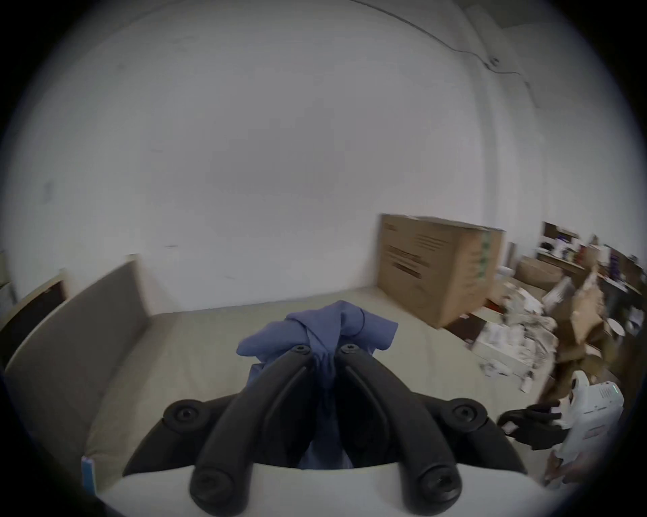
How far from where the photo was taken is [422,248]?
0.850 m

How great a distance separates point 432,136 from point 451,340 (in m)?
1.465

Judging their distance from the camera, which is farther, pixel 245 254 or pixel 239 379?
pixel 245 254

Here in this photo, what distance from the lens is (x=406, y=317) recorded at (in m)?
0.943

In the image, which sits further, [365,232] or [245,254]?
[365,232]

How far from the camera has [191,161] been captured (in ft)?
2.491

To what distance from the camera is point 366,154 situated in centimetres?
106.0

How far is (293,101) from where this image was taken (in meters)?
0.835

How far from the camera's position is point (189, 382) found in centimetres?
48.6

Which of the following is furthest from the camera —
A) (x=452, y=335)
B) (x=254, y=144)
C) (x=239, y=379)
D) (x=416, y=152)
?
(x=416, y=152)

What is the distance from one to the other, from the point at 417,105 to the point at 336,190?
40.87 inches

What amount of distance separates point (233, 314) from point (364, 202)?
40.13 inches

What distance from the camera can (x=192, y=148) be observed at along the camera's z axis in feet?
2.430

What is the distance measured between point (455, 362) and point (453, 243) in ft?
1.605

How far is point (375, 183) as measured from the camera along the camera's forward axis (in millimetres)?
1133

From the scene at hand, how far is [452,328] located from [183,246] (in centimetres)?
148.1

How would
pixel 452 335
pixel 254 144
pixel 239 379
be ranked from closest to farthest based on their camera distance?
pixel 239 379 → pixel 452 335 → pixel 254 144

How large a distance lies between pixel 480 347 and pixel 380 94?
1.578 metres

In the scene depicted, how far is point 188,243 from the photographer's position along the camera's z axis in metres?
0.864

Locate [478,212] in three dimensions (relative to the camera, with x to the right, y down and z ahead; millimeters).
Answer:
(1696, -515, 1613)

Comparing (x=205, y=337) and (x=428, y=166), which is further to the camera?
(x=428, y=166)

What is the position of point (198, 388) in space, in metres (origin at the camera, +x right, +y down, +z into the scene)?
(-0.432, 0.447, 0.469)

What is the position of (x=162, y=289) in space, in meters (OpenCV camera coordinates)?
(-0.940, 0.177, 0.853)
